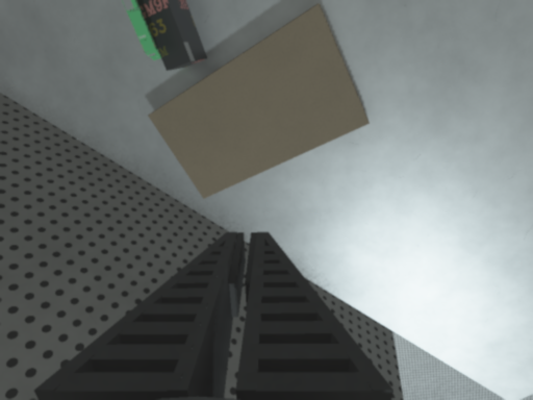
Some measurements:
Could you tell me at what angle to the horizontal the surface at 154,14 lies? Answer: 0 degrees
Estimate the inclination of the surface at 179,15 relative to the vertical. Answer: 0 degrees
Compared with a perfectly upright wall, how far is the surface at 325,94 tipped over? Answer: 90 degrees
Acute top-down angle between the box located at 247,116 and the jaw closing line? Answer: 28 degrees
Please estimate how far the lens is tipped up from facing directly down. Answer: 30 degrees
